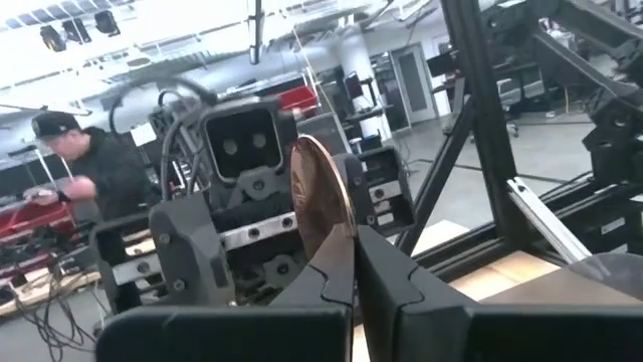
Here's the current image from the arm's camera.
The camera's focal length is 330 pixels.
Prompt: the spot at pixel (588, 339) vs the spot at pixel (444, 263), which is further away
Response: The spot at pixel (444, 263).

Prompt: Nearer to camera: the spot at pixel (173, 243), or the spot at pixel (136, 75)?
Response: The spot at pixel (173, 243).

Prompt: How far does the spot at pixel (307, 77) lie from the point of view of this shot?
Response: 4.21 m.

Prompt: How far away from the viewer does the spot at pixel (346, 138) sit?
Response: 3.28 m.

